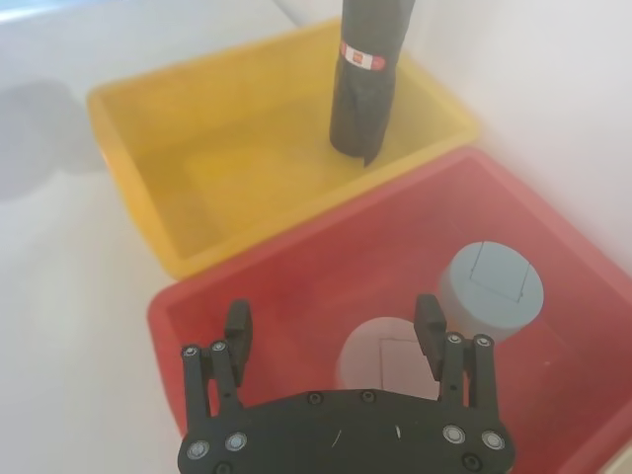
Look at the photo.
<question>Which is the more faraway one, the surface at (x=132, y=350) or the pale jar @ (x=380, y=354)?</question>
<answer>The surface at (x=132, y=350)</answer>
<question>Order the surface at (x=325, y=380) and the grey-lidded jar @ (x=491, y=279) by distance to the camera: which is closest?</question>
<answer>The grey-lidded jar @ (x=491, y=279)</answer>
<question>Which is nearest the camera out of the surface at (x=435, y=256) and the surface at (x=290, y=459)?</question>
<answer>The surface at (x=290, y=459)</answer>
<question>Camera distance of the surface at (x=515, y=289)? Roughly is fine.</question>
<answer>About 20 centimetres</answer>
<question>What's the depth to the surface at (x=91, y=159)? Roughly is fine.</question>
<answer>About 34 centimetres</answer>
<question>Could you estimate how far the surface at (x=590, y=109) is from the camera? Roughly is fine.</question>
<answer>About 22 centimetres</answer>
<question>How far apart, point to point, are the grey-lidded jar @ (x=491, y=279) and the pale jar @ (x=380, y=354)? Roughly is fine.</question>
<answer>About 7 centimetres</answer>
